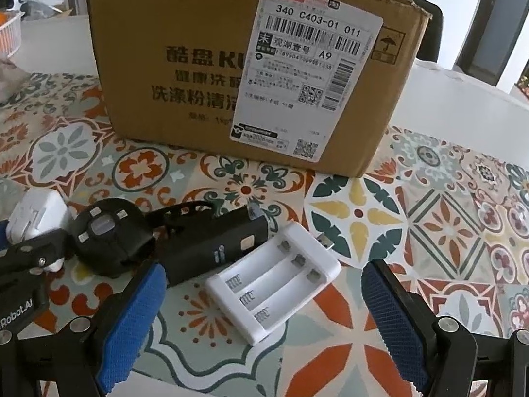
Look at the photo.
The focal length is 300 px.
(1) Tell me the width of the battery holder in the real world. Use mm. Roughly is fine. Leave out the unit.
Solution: 48
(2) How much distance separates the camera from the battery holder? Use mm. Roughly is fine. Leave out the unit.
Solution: 183
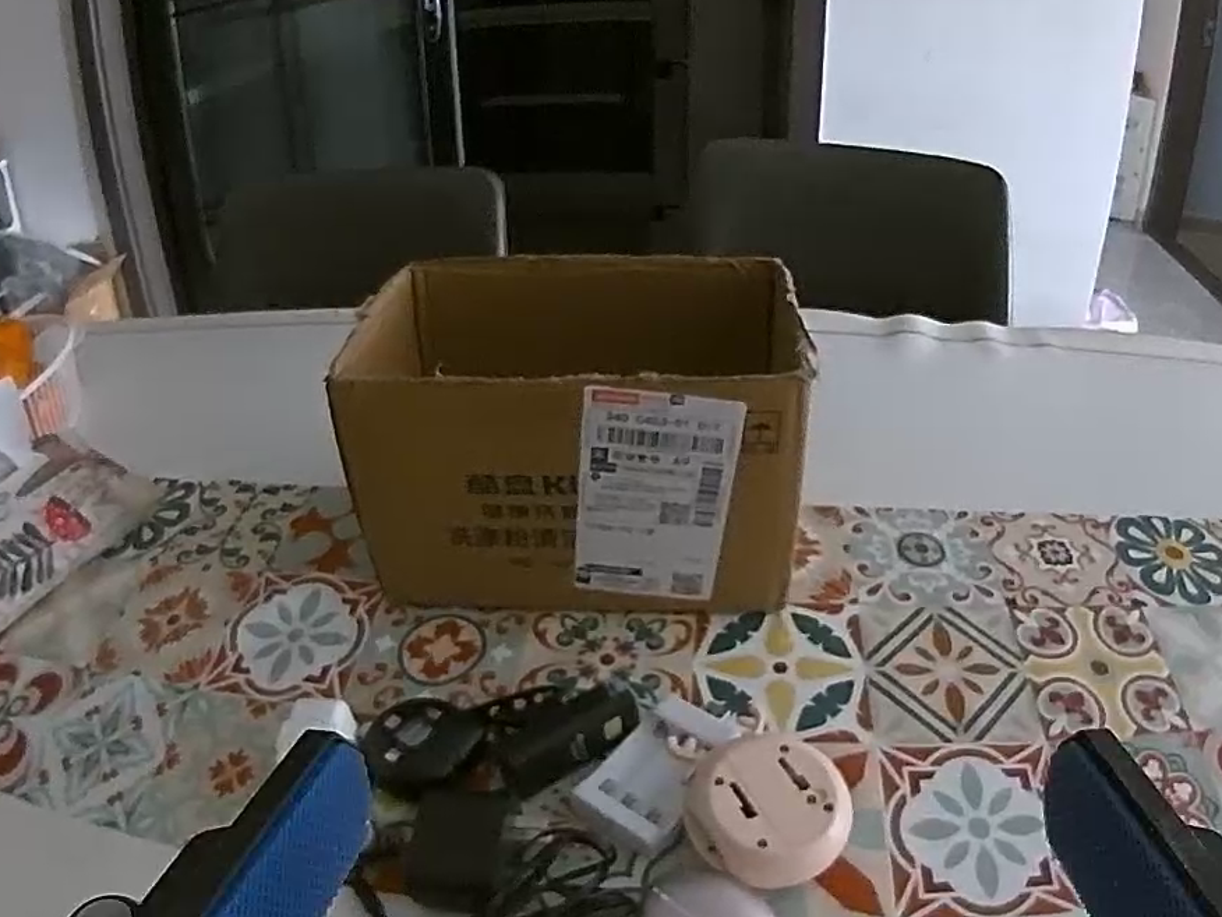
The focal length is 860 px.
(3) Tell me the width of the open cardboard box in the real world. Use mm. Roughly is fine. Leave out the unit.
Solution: 238
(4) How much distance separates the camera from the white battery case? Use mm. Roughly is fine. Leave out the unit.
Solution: 378
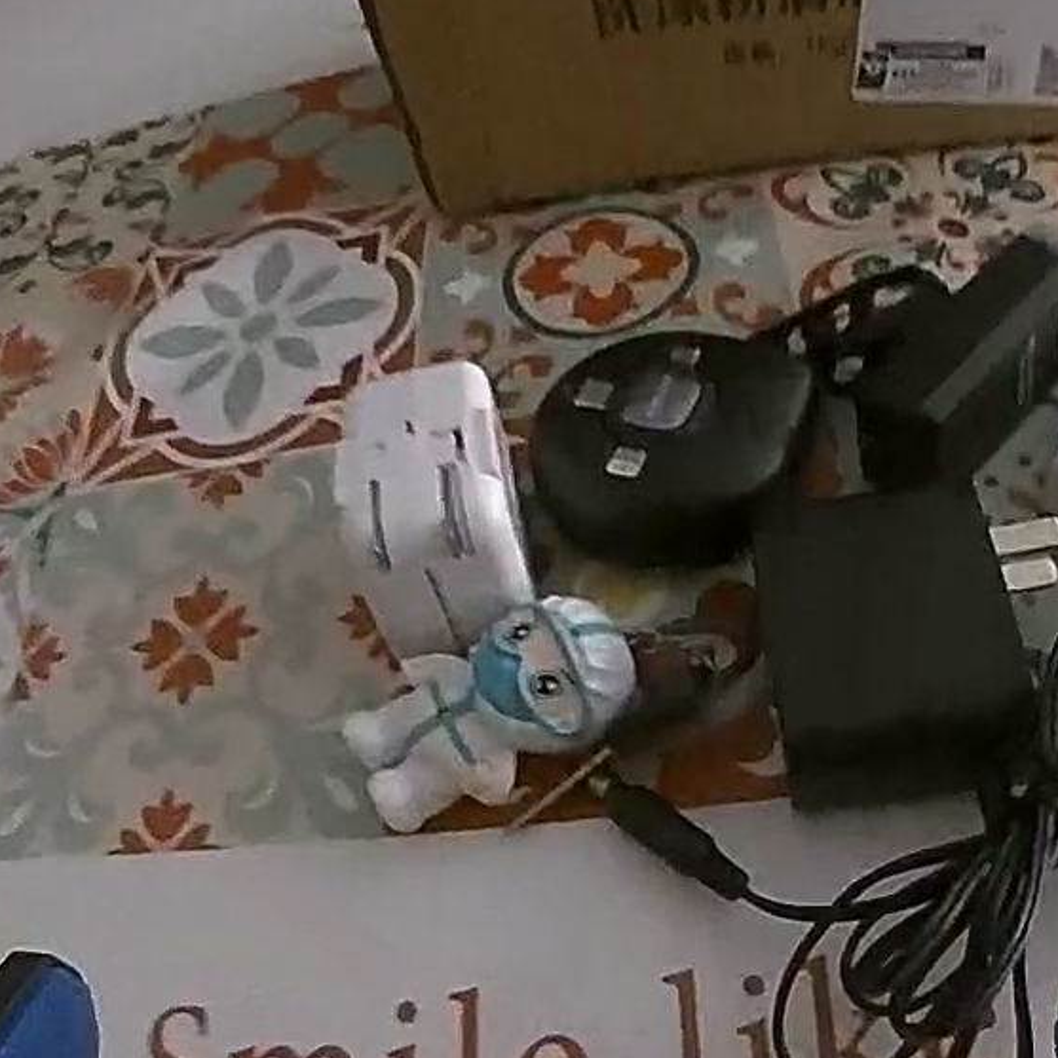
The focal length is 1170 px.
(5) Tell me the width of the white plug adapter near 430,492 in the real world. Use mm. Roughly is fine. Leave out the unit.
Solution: 31
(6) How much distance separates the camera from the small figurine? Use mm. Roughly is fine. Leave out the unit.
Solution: 197
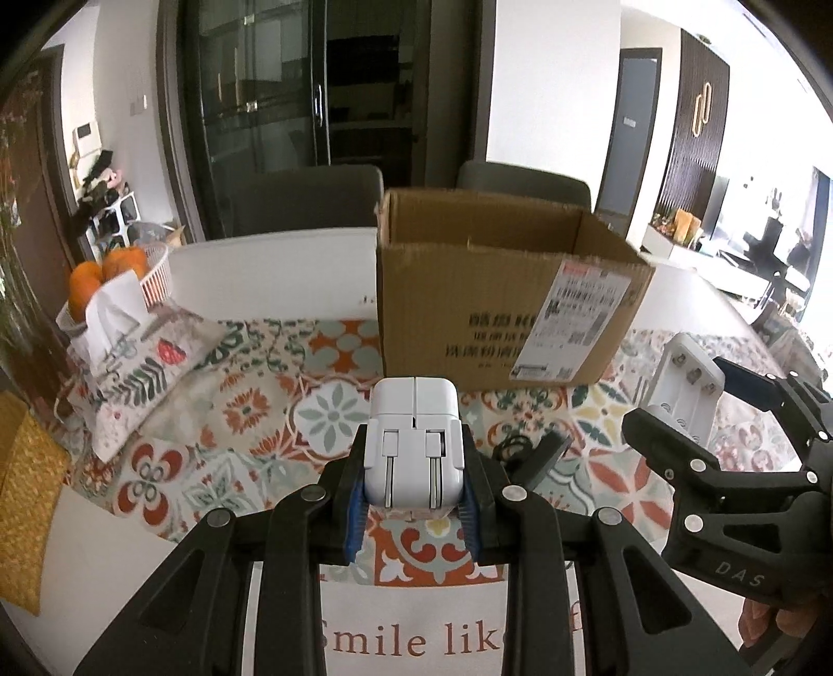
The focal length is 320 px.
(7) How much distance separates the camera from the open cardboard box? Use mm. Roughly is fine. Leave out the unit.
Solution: 234
